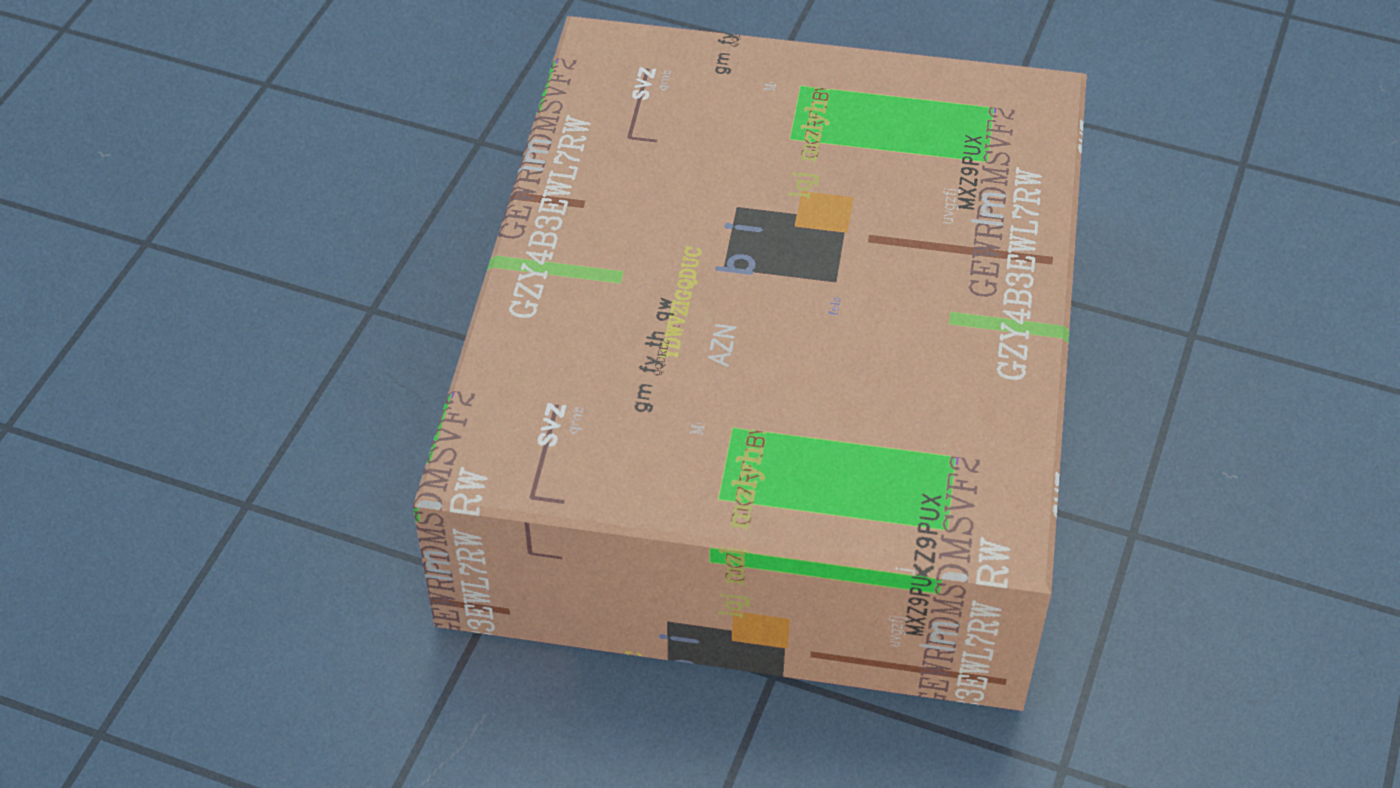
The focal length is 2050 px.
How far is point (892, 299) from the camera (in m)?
0.256
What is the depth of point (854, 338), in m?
0.252
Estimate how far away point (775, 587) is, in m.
0.237
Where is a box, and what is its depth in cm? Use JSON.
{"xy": [769, 365], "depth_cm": 24.9}
